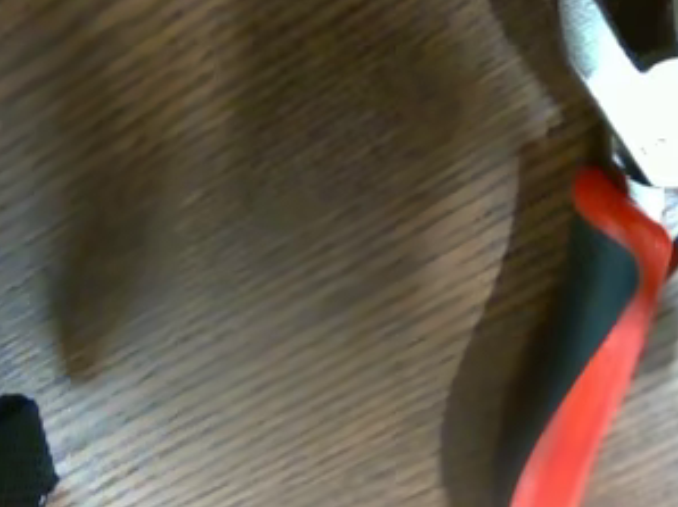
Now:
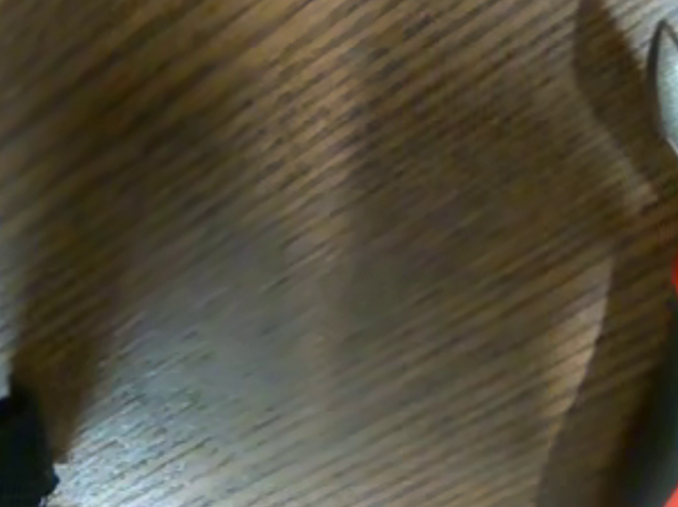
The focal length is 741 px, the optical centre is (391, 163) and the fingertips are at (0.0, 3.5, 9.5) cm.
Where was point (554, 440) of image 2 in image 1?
[462, 355]
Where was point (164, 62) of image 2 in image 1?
out of view
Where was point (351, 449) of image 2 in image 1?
[271, 363]
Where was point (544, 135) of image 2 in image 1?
[459, 57]
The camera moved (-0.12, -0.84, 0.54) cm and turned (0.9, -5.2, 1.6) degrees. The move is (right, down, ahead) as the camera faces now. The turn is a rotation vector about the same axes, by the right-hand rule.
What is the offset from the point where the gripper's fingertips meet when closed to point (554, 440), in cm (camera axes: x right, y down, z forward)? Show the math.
Same point in image 1: (462, 355)
Lens distortion: small
With the camera's turn undone = (462, 355) rotated by (-0.9, 5.2, -1.6) degrees = (537, 367)
Parallax in y = 367 - 440 = -73 px
Pixels from centre = 367 - 163 = 204 px
Depth = (focal length × move down - pixels from centre × move ahead) / parallax = (741 × (-0.84) - 204 × 0.54) / (-73) = (-622.44 - 110.16) / (-73) = -732.6 / (-73) = 10.0 cm
Right of the camera = (x - centre x) × depth / focal length = (554 - 391) × 10.0 / 741 = 2.2 cm
Down from the camera = (y - centre y) × depth / focal length = (440 - 163) × 10.0 / 741 = 3.7 cm
From the fingertips = (right, down, depth) - fingertips = (2.2, 3.7, 10.0) - (0.0, 3.5, 9.5) = (2.2, 0.2, 0.5) cm
Between the fingers? maybe
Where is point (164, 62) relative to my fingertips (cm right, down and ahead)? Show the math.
Same point in image 1: out of view, so can't triangulate
Depth by eye ≈ 7.7 cm
Right of the camera = (x - centre x) × depth / focal length = (164 - 391) × 7.7 / 741 = -2.4 cm
Down from the camera = (y - centre y) × depth / focal length = (62 - 163) × 7.7 / 741 = -1.0 cm
From the fingertips = (right, down, depth) - fingertips = (-2.4, -1.0, 7.7) - (0.0, 3.5, 9.5) = (-2.4, -4.5, -1.8) cm
Between the fingers? no
